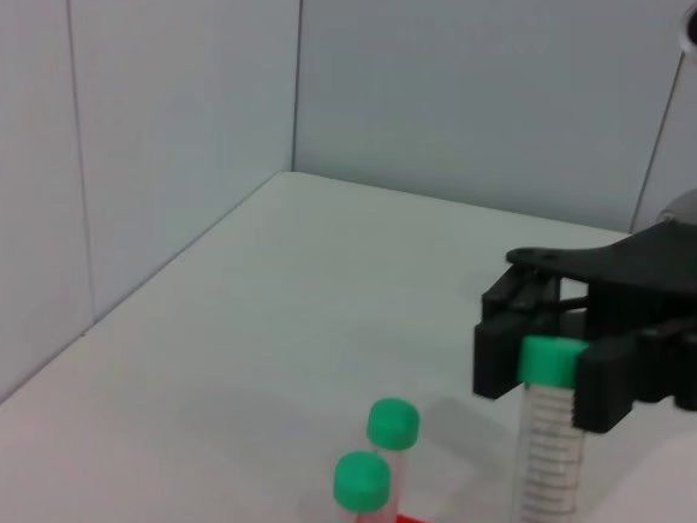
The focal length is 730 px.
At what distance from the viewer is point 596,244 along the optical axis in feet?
2.433

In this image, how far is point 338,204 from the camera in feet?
2.500

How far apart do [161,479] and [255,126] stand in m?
0.411

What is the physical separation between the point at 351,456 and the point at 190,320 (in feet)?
0.980

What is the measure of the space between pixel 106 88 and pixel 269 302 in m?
0.198

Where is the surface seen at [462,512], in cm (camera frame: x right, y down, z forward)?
(6.3, 13.9, 40.6)

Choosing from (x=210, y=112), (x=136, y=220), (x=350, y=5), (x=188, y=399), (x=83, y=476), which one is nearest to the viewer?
(x=83, y=476)

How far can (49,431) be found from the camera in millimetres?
427

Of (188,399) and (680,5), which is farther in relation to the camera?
(680,5)

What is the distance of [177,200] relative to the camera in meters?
0.608

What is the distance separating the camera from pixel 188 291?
0.578m

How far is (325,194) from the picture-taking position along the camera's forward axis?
0.784 m

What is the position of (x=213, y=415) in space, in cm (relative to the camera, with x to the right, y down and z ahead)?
(-8.4, 9.6, 45.4)

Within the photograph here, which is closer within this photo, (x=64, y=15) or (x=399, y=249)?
(x=64, y=15)

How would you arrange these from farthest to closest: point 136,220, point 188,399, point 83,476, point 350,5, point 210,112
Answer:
point 350,5, point 210,112, point 136,220, point 188,399, point 83,476

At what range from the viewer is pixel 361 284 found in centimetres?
61.8

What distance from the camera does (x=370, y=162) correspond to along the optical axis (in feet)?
2.714

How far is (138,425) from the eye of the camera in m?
0.440

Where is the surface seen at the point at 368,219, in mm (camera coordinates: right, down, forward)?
(20, -42, 737)

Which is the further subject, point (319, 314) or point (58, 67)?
point (319, 314)

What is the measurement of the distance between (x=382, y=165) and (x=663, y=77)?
0.969 ft

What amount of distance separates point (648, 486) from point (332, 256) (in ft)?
1.056

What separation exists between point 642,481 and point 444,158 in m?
0.440
